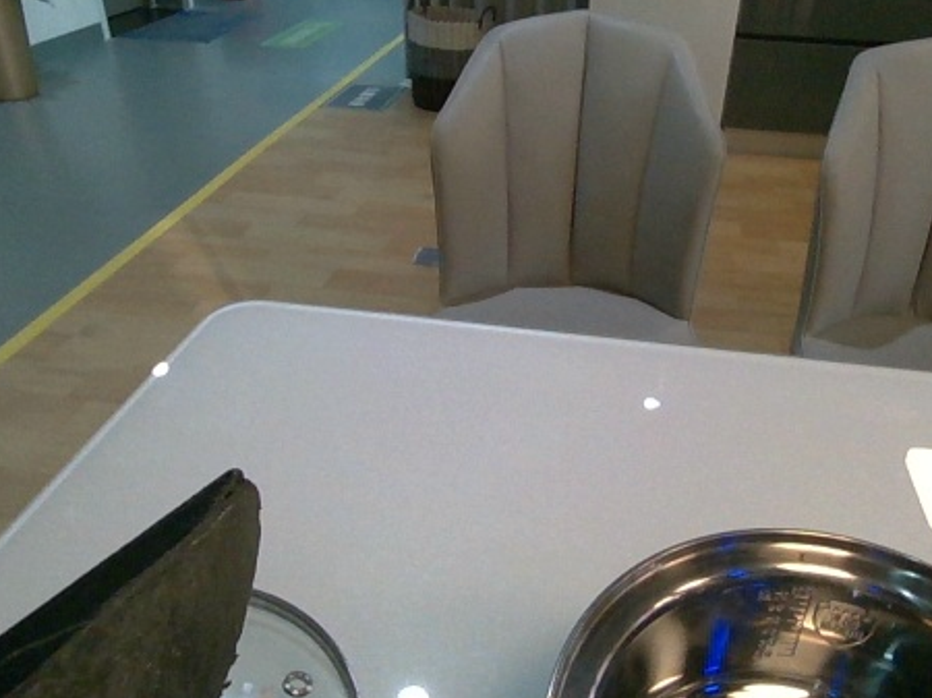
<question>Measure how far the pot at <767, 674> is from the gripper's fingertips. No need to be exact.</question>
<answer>14 in.</answer>
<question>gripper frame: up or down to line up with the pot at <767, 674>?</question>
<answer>Down.</answer>
